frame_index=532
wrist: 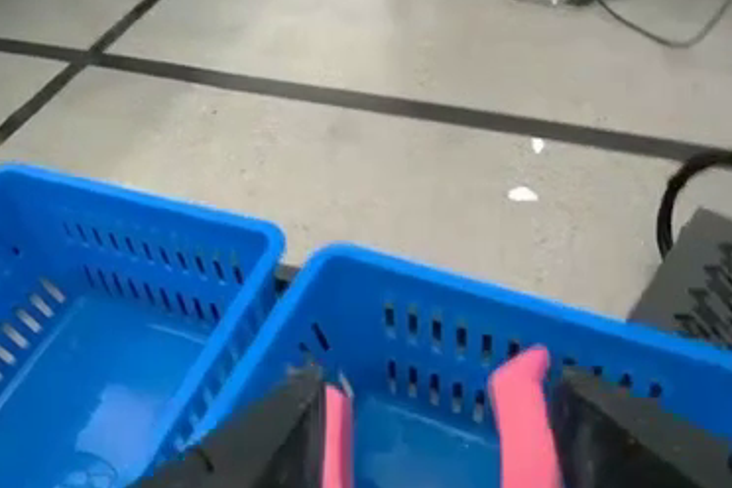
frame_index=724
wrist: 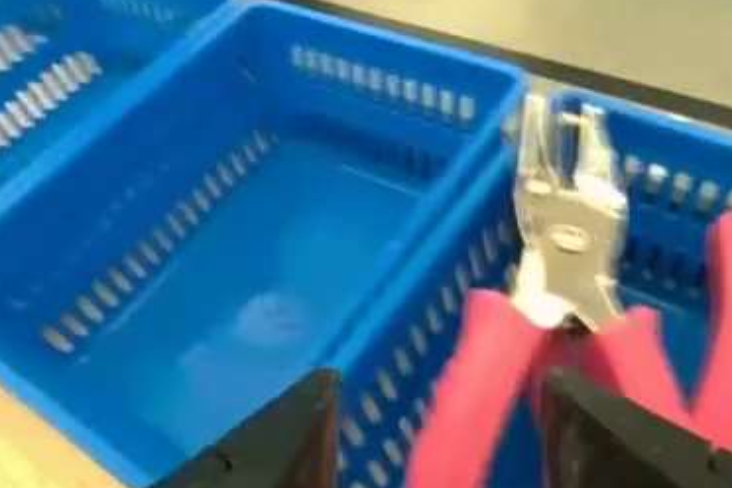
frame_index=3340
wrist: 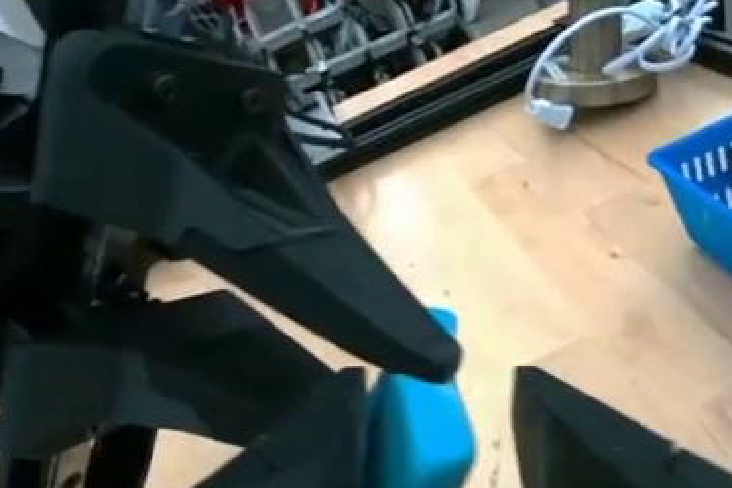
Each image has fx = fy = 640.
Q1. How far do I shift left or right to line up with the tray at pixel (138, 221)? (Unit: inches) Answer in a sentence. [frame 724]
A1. Laterally, the tray at pixel (138, 221) lies away from the gripper tips by 3.6 in to the left.

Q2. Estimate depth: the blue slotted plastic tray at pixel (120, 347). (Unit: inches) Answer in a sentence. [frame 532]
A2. The distance from the camera to the blue slotted plastic tray at pixel (120, 347) is 8.9 in.

